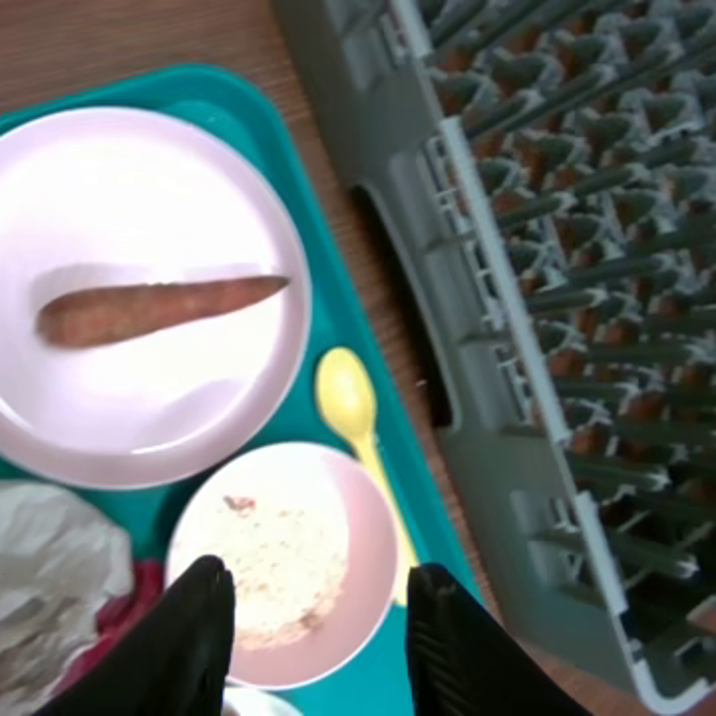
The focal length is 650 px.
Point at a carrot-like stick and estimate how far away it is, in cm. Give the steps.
Pixel: (96, 317)
Edge pixels: (36, 323), (256, 303)
Size in pixels = √((256 − 36)² + (323 − 303)²) = 221 px
Actual size ≈ 10.7 cm
Depth = focal length × actual size ÷ size in pixels = 650 × 10.7 ÷ 221 = 31.5 cm
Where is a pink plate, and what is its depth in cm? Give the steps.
Pixel: (106, 197)
Edge pixels: (111, 108), (111, 488)
Size in pixels = 488 − 108 = 380 px
Actual size ≈ 18.7 cm
Depth = focal length × actual size ÷ size in pixels = 650 × 18.7 ÷ 380 = 32.0 cm
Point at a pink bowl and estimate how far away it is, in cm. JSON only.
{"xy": [317, 468], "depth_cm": 34.3}
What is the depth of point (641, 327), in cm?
44.2
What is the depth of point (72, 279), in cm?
32.1
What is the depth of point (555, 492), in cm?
32.3
